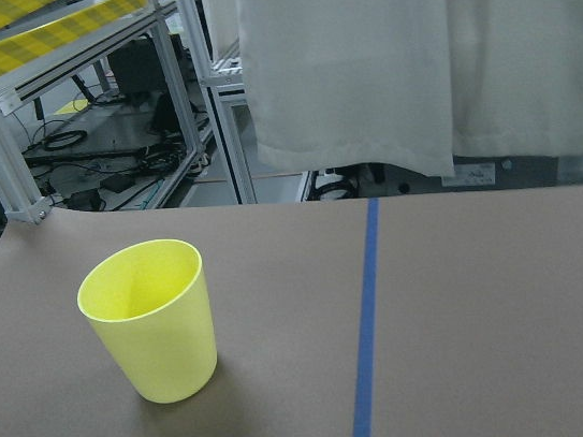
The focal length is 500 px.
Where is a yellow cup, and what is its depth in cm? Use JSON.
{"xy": [151, 319], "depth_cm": 28.2}
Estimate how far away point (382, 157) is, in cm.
113.2
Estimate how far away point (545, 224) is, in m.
0.418
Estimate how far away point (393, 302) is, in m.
0.375
